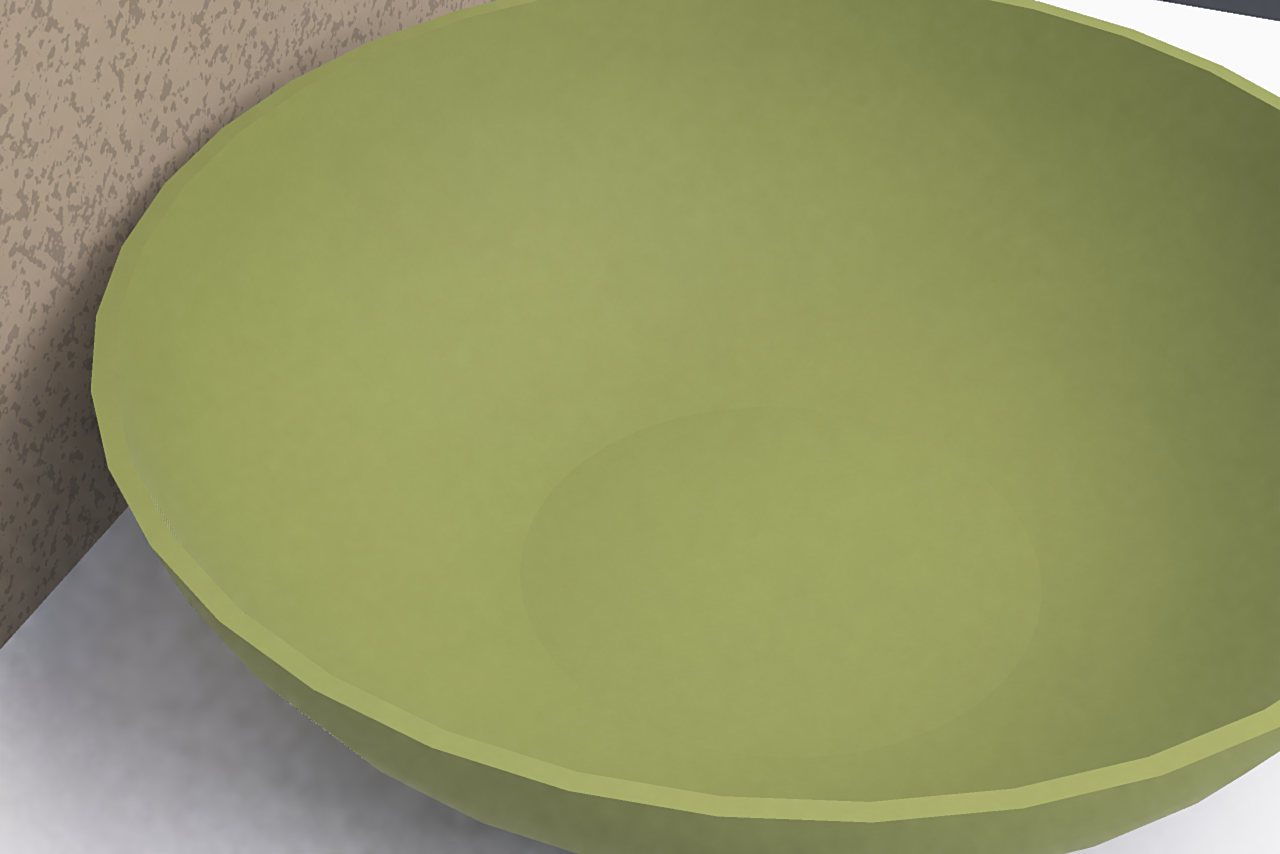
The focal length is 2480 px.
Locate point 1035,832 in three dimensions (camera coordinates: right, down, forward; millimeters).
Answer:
(44, 46, 279)

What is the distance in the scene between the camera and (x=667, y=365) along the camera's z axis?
1.354 feet

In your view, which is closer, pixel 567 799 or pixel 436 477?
pixel 567 799

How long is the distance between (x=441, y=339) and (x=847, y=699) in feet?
0.308

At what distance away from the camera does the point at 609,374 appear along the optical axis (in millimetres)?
410

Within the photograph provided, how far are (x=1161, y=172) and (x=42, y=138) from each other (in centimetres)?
17.7

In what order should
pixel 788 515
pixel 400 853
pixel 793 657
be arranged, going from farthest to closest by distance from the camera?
pixel 788 515, pixel 793 657, pixel 400 853

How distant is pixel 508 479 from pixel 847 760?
0.254 feet

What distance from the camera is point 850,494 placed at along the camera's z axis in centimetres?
39.0

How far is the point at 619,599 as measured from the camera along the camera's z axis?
1.215ft

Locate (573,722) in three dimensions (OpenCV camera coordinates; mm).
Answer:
(-9, 42, 349)

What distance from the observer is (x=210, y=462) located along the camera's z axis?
1.157 feet

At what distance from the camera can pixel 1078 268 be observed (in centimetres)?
40.8

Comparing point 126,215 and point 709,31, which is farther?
point 709,31

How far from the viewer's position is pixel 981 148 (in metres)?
0.417

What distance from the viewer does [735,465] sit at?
1.296ft

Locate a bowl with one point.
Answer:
(733, 419)

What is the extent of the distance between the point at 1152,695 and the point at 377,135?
5.98 inches
